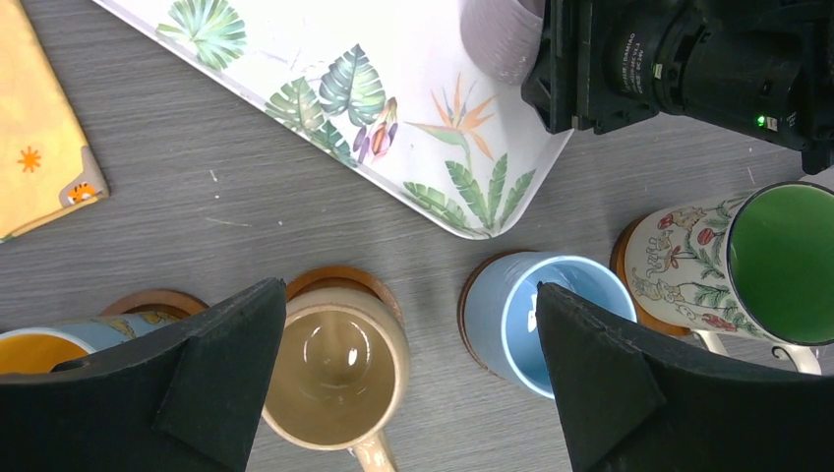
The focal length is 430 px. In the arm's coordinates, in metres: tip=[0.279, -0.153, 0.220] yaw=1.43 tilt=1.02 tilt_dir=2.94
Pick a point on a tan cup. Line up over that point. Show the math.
Tan cup: pixel (342, 363)
Going straight down, the gripper lands at: (387, 295)
Error right in the image ~ -0.035 m
Error up in the image ~ -0.052 m
Image right, in the arm's axes = (cos(yaw), sin(yaw)) = (cos(1.43), sin(1.43)) = (0.140, 0.990)
Image up, in the arm's axes = (-sin(yaw), cos(yaw)) = (-0.990, 0.140)
Move = error right * image right + error up * image up = -0.035 * (0.140, 0.990) + (-0.052) * (-0.990, 0.140) = (0.047, -0.042) m
Goal = tip + move = (0.279, -0.153) + (0.047, -0.042) = (0.326, -0.195) m
Distance to move = sqrt(0.047**2 + (-0.042)**2) = 0.063 m
Lined up to begin with (within 0.02 m)? 0.063 >= 0.02, so no
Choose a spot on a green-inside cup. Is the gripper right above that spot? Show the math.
Green-inside cup: pixel (780, 248)
Going straight down, the gripper lands at: (387, 295)
Error right in the image ~ 0.288 m
Error up in the image ~ 0.034 m
Image right, in the arm's axes = (cos(yaw), sin(yaw)) = (cos(1.43), sin(1.43)) = (0.140, 0.990)
Image up, in the arm's axes = (-sin(yaw), cos(yaw)) = (-0.990, 0.140)
Move = error right * image right + error up * image up = 0.288 * (0.140, 0.990) + 0.034 * (-0.990, 0.140) = (0.007, 0.290) m
Goal = tip + move = (0.279, -0.153) + (0.007, 0.290) = (0.286, 0.137) m
Distance to move = sqrt(0.007**2 + 0.290**2) = 0.290 m
Lined up (within 0.02 m)? 0.290 >= 0.02, so no
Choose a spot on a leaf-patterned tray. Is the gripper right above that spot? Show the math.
Leaf-patterned tray: pixel (354, 68)
Going straight down, the gripper lands at: (387, 295)
Error right in the image ~ -0.031 m
Error up in the image ~ 0.190 m
Image right, in the arm's axes = (cos(yaw), sin(yaw)) = (cos(1.43), sin(1.43)) = (0.140, 0.990)
Image up, in the arm's axes = (-sin(yaw), cos(yaw)) = (-0.990, 0.140)
Move = error right * image right + error up * image up = -0.031 * (0.140, 0.990) + 0.190 * (-0.990, 0.140) = (-0.192, -0.004) m
Goal = tip + move = (0.279, -0.153) + (-0.192, -0.004) = (0.087, -0.157) m
Distance to move = sqrt((-0.192)**2 + (-0.004)**2) = 0.192 m
Lined up (within 0.02 m)? 0.192 >= 0.02, so no
